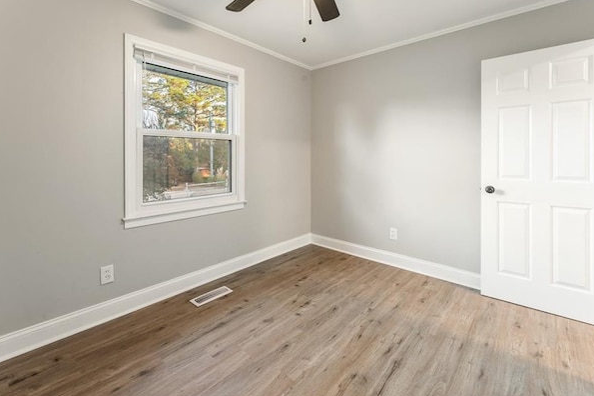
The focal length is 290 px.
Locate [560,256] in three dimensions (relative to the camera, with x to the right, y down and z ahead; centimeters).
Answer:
(203, 45, 226)

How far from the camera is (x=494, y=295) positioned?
2549 mm

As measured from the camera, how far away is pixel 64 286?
6.65 feet

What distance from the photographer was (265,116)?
338cm

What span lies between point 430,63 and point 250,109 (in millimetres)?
1926

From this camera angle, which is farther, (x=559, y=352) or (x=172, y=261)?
(x=172, y=261)

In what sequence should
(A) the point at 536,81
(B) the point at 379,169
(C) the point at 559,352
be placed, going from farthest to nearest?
(B) the point at 379,169, (A) the point at 536,81, (C) the point at 559,352

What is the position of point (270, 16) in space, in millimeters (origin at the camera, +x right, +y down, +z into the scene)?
(-240, -1602, 2564)

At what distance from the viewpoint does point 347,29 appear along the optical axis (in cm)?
280

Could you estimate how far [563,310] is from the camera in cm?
225

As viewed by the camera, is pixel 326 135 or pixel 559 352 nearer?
pixel 559 352

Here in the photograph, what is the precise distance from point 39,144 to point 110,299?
3.96 ft

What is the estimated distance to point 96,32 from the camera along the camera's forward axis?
208cm

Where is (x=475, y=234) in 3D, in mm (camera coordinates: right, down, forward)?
(1695, 345, 2774)

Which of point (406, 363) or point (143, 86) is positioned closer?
point (406, 363)

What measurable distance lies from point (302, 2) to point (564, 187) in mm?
2478

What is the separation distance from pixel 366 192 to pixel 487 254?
1392 millimetres

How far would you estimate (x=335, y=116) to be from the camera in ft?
12.3

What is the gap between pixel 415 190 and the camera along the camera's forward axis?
3.15 meters

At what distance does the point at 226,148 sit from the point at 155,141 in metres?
0.74

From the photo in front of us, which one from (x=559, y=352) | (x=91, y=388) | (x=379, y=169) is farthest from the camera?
(x=379, y=169)

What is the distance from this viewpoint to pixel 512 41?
2.48m

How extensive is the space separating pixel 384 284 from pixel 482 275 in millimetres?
852
